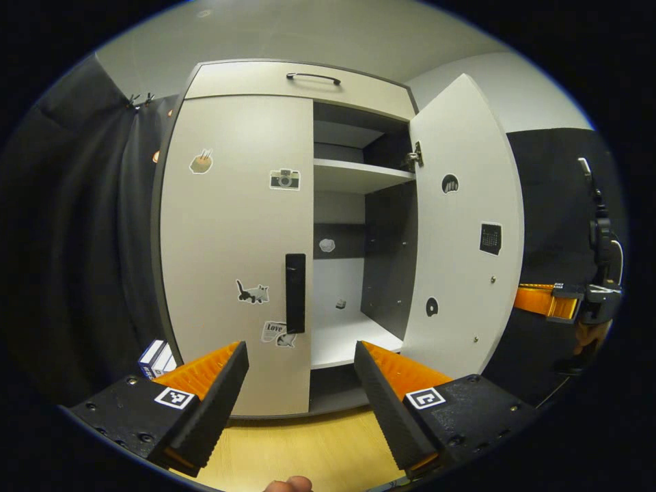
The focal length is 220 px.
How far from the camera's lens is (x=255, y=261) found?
31.8 centimetres

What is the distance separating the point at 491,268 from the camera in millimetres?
243

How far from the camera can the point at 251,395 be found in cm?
33.7

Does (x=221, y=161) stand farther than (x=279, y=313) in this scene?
No

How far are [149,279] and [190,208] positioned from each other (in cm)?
56.3

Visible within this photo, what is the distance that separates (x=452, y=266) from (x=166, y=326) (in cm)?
49.5

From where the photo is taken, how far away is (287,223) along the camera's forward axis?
330mm

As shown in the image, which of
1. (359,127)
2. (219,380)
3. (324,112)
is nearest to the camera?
(219,380)

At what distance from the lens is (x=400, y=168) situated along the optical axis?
47.3 cm

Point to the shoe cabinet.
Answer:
(248, 75)

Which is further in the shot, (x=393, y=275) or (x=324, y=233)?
(x=324, y=233)

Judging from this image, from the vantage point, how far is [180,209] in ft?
0.887

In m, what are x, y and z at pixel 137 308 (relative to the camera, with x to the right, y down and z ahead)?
(-0.713, 0.272, 0.558)

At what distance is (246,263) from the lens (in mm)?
314

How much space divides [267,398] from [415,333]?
356mm

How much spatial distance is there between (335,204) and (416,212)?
0.892 ft

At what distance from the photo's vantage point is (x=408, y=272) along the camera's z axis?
462mm

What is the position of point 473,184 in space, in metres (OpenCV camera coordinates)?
(0.227, -0.106, 0.269)
